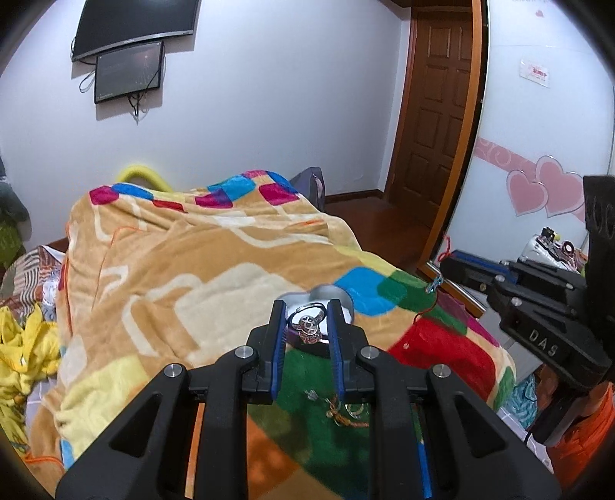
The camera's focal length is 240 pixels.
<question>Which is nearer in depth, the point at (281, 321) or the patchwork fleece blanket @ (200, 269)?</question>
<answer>the point at (281, 321)</answer>
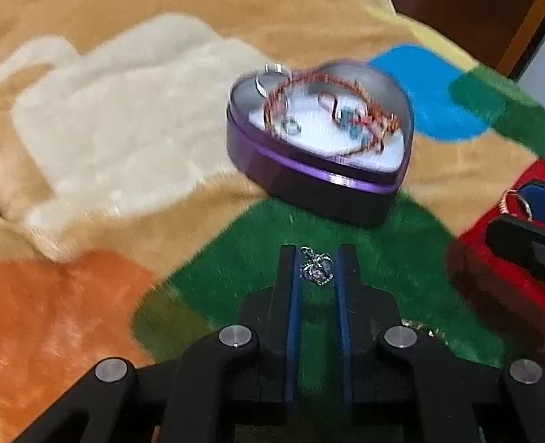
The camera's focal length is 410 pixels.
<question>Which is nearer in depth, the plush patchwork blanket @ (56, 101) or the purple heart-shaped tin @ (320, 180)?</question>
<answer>the purple heart-shaped tin</answer>
